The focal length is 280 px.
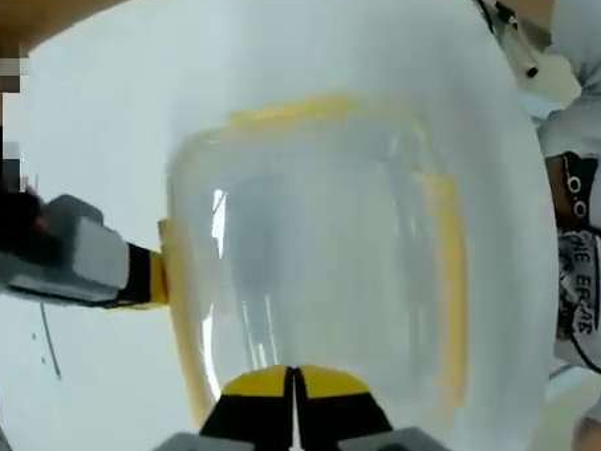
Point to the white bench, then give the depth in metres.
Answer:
(98, 93), 0.235 metres

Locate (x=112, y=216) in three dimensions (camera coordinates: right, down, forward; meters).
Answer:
(-0.176, -0.010, 0.219)

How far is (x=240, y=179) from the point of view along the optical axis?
20.7 cm

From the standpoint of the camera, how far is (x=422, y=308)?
18.7 centimetres

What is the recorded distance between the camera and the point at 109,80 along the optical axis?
9.24 inches

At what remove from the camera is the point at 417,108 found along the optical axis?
0.20 m

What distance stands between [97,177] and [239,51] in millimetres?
185

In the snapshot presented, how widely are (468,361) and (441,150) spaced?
0.17m

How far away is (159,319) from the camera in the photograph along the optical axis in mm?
208

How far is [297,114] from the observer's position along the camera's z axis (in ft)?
0.68

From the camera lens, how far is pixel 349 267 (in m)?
0.20

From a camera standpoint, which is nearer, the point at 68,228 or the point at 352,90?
the point at 68,228

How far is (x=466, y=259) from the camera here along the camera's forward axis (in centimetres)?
18.5

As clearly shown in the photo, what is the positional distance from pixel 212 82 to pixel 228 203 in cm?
11.3

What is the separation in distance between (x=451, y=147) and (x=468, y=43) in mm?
128

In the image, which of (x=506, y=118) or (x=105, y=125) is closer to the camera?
(x=506, y=118)

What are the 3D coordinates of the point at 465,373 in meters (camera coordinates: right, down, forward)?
(0.137, 0.120, 0.178)

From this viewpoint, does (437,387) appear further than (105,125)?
No
